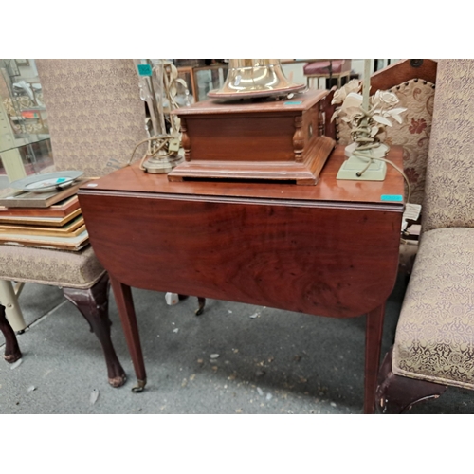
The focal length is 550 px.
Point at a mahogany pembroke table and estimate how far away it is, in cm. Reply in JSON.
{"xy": [252, 246], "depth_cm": 132.0}
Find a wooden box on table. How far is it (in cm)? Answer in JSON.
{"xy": [255, 139], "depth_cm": 134.7}
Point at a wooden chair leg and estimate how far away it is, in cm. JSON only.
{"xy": [99, 322], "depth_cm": 165.3}
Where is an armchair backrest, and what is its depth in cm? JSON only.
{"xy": [92, 113], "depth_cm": 194.4}
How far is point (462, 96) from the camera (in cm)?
147.8
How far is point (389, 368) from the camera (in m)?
1.269
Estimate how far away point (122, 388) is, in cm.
176.9
